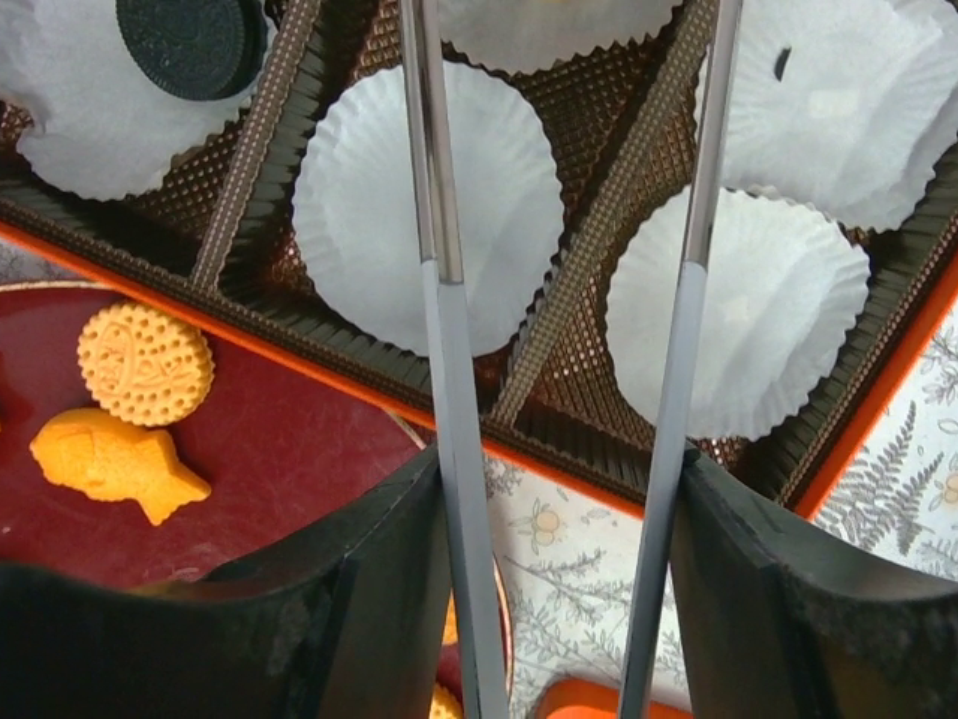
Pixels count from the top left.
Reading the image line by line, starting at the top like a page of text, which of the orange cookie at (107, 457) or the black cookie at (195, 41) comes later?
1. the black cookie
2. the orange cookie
2.
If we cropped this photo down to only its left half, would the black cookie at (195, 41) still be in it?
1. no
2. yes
2.
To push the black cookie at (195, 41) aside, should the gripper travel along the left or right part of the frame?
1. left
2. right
1.
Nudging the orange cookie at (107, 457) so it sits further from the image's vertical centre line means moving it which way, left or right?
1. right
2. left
2.
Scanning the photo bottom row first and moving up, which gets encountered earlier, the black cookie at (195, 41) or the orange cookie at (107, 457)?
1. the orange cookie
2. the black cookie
1.
